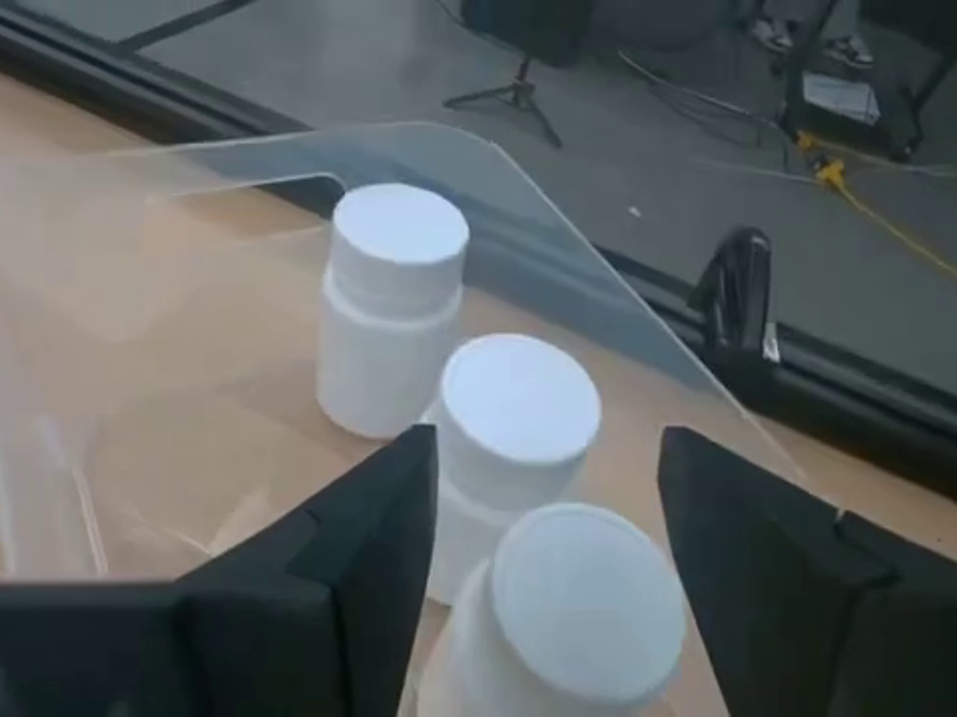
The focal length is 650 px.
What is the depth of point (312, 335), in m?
0.237
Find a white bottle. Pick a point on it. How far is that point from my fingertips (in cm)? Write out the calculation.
Where the fingertips would meet: pixel (551, 467), depth ≈ 10.9 cm
White bottle: pixel (399, 230), depth ≈ 16.4 cm
Ahead = object depth - fingertip depth = 16.4 - 10.9 = 5.5 cm
Right of the fingertips ≈ -3.3 cm
Down from the fingertips ≈ -5.1 cm
Total distance = sqrt(ahead^2 + right^2 + down^2) = sqrt(5.5^2 + (-3.3)^2 + (-5.1)^2) = 8.2 cm
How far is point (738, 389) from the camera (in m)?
0.258
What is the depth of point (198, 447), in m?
0.196
